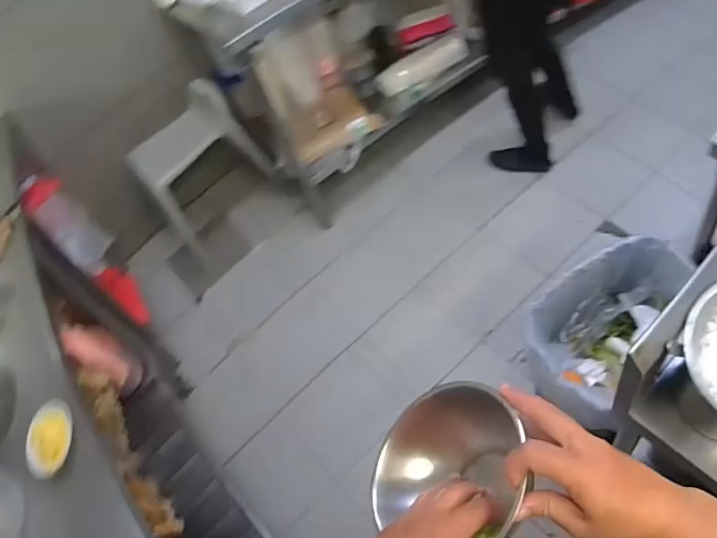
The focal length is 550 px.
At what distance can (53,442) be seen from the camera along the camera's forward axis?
744 millimetres

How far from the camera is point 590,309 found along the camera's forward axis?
3.858ft

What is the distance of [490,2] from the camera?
1.64 m

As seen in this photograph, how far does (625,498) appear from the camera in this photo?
33.6cm

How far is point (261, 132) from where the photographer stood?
1964 mm

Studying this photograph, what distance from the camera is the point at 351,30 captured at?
207.4cm

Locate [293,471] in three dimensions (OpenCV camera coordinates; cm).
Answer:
(-22.0, 60.2, 159.4)

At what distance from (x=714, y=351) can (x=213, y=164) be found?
2.10 meters

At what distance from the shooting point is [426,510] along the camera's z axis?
420 mm

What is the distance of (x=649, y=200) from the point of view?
1.62m

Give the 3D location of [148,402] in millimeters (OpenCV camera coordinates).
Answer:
(-644, 372, 1526)

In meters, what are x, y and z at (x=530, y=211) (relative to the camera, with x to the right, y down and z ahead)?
(0.603, -0.210, 1.879)

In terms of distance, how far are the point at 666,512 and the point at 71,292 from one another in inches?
53.69

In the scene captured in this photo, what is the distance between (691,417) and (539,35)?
4.991ft

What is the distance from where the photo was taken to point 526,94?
1.78 meters
